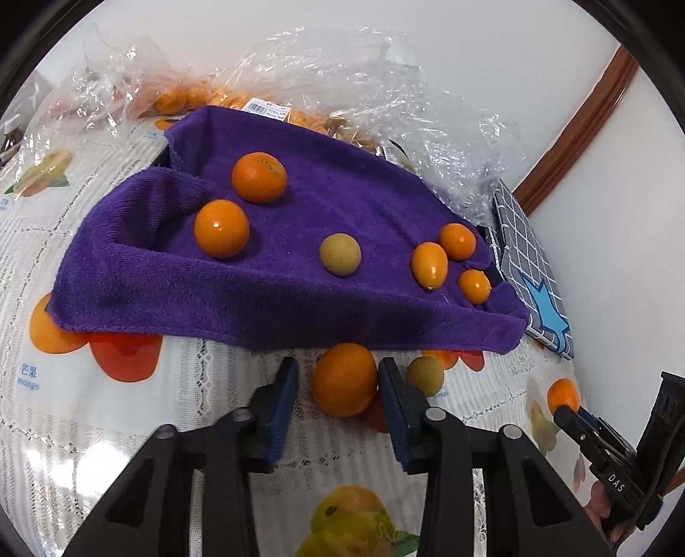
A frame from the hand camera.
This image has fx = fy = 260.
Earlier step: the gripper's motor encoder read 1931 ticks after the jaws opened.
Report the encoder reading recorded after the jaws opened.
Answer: The encoder read 1931 ticks.
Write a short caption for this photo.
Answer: A gripper reaches toward an orange fruit in front of a purple cloth with more fruit on it.
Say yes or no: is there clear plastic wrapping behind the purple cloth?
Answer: Yes, there is.
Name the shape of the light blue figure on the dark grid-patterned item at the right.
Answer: A star
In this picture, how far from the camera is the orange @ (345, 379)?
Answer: Depth: 110 mm.
